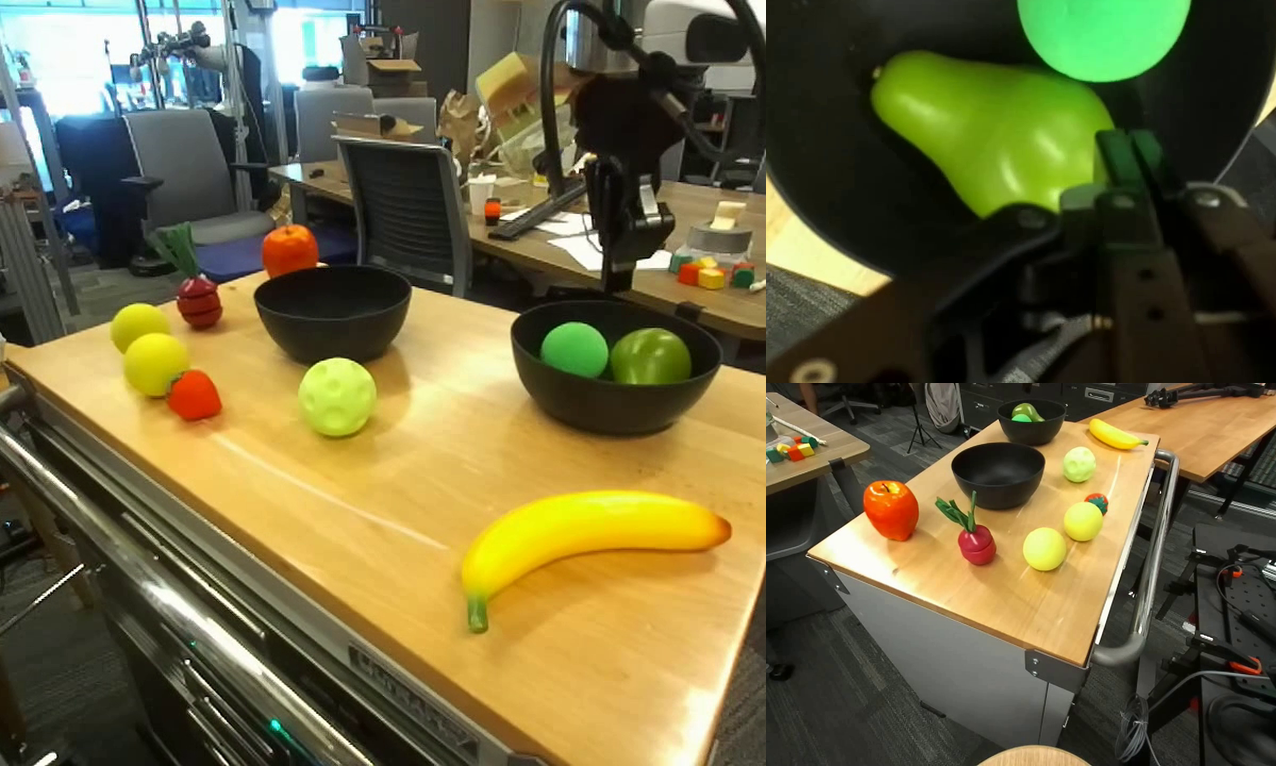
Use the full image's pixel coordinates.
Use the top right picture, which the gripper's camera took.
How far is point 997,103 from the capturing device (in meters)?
0.219

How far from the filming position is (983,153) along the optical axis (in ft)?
0.717

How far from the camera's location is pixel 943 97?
223 millimetres

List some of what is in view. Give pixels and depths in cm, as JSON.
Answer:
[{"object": "green pear", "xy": [997, 126], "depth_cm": 21.6}]

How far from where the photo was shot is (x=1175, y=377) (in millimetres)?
75

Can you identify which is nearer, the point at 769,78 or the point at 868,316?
the point at 868,316

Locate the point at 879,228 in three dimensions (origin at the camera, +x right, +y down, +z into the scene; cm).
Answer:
(-5.1, 1.3, 22.6)

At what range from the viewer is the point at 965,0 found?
22.8cm

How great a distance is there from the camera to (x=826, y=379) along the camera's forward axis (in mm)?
83

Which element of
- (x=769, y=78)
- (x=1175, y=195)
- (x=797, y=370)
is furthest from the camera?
(x=769, y=78)

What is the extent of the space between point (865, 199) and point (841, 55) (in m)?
0.053

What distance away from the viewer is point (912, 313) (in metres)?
0.095

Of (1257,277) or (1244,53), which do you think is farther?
(1244,53)

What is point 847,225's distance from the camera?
8.56 inches

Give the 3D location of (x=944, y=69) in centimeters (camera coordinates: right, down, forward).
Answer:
(-2.8, -4.5, 22.6)

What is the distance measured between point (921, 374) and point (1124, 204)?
55 mm

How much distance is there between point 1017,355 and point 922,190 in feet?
0.443

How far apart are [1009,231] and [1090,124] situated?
4.48 inches
